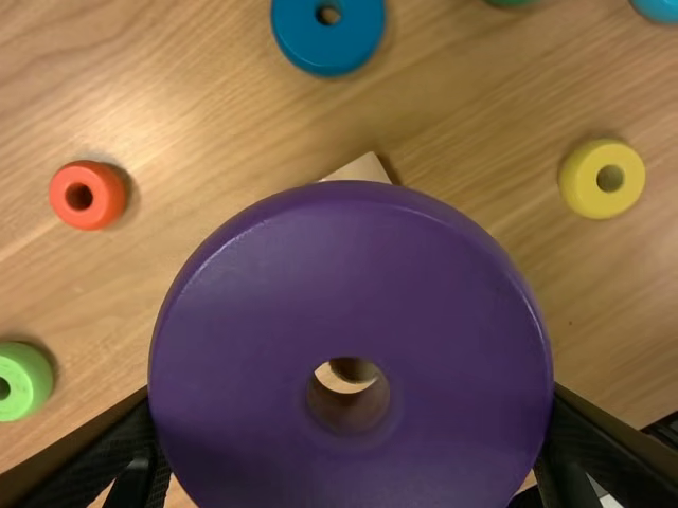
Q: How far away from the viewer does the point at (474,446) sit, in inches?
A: 3 in
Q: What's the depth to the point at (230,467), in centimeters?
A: 8 cm
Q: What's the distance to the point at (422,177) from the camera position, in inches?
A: 11 in
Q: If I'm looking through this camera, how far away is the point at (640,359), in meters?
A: 0.29 m
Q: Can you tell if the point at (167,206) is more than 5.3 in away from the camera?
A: yes
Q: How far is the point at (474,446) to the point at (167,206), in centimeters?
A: 25 cm
